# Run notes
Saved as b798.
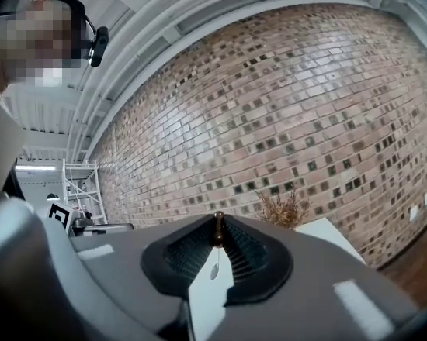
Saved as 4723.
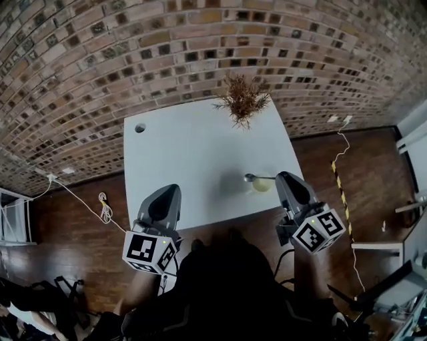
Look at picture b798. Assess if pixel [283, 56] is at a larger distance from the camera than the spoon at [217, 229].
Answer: Yes.
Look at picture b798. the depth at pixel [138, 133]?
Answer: 1021 mm.
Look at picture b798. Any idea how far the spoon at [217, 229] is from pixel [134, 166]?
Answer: 1253 mm.
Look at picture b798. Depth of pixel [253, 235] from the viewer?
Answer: 64 mm.
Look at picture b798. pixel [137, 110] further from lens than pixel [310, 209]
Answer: Yes.
